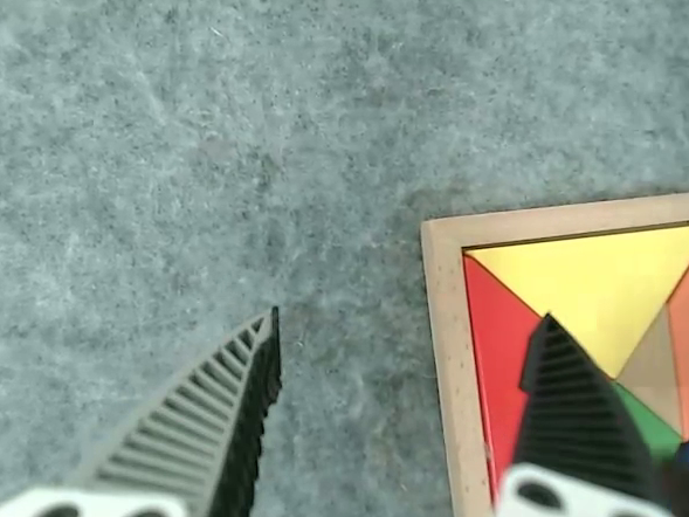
1. What is the direct line distance between the surface at (660, 219) and the surface at (512, 435), in inches?
About 3.7 inches
2. How far is the surface at (660, 219) beyond the surface at (208, 364) as seen from the camera, in inches?
About 3.4 inches
3. Is it more than 15 inches from the camera to the grey mat at (193, 117)? (yes/no)
No
